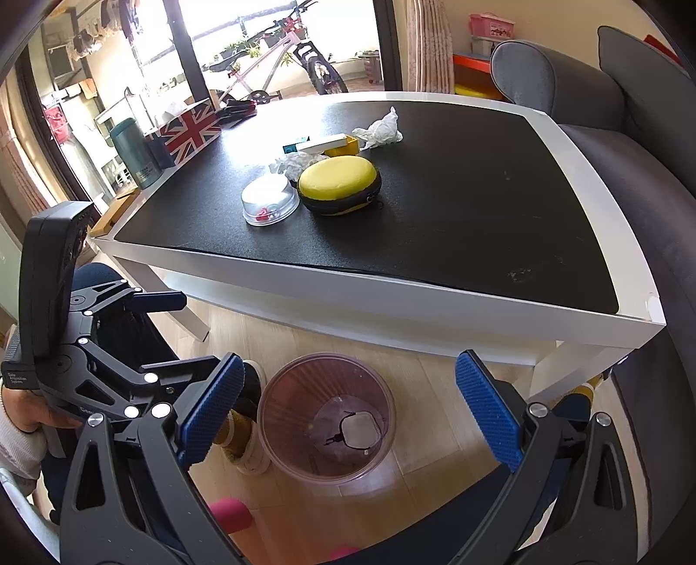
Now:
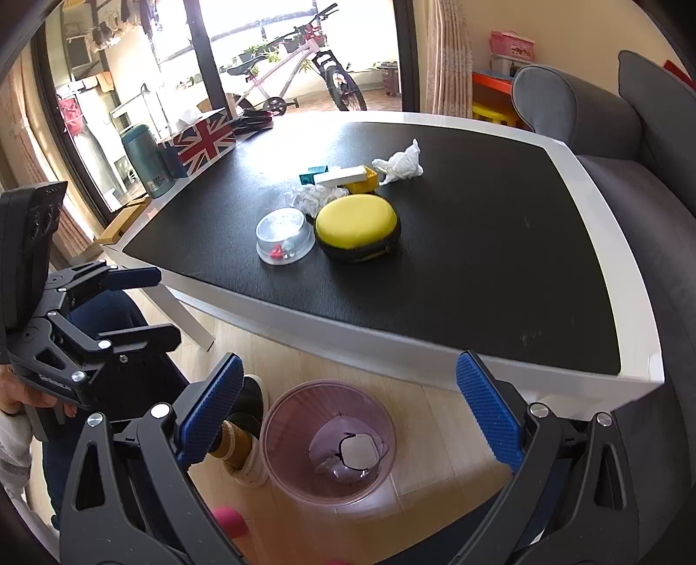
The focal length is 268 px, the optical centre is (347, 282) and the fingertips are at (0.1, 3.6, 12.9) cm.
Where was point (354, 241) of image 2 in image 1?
[335, 193]
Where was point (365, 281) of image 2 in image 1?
[348, 230]
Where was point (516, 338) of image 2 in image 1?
[505, 275]
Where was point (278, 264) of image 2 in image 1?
[264, 225]
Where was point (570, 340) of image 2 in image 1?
[560, 278]
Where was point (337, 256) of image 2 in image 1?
[319, 209]
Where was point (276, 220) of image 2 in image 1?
[261, 184]
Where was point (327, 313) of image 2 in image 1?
[312, 261]
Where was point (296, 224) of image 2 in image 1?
[280, 186]
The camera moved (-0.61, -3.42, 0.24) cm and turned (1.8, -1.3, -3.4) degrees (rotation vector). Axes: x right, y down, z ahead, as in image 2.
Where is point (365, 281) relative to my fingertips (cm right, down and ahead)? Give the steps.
Match in image 1: (348, 230)
Lens distortion: small
Without the rotation = (348, 230) rotated by (-1.8, 1.3, 3.4) degrees = (357, 239)
Parallax in y = 239 - 281 = -42 px
Pixels from centre = 239 - 282 = -43 px
Depth = (focal length * move down - pixels from centre * move ahead) / parallax = (268 * (-3.42) - (-43) * 0.24) / (-42) = (-916.56 - (-10.32)) / (-42) = -906.24 / (-42) = 21.6 cm
Right of the camera = (x - centre x) * depth / focal length = (365 - 347) * 21.6 / 268 = 1.5 cm
Down from the camera = (y - centre y) * depth / focal length = (281 - 282) * 21.6 / 268 = -0.1 cm
From the fingertips = (right, down, depth) - fingertips = (1.5, -0.1, 21.6) - (0.1, 3.6, 12.9) = (1.4, -3.7, 8.7) cm
Would the fingertips close on that exact spot? no
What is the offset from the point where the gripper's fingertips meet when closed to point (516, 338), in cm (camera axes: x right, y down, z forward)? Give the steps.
Match in image 1: (505, 275)
Lens distortion: too large to triangulate
Estimated depth ~ 16.4 cm
Right of the camera ~ 12.4 cm
Down from the camera ~ 4.1 cm
From the fingertips = (right, down, depth) - fingertips = (12.4, 4.1, 16.4) - (0.1, 3.6, 12.9) = (12.3, 0.5, 3.5) cm
Would the fingertips close on that exact spot? no
